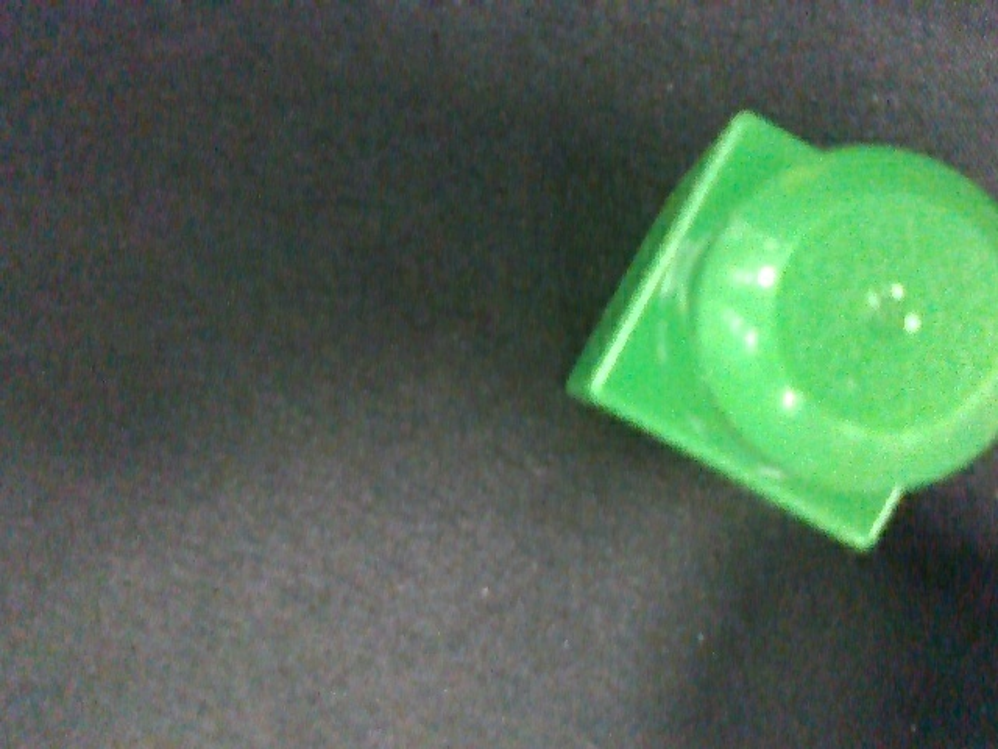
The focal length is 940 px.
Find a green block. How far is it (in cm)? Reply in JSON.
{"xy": [796, 331], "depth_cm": 7.0}
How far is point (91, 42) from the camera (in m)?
0.129
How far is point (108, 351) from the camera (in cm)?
12.9
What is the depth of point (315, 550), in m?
0.129
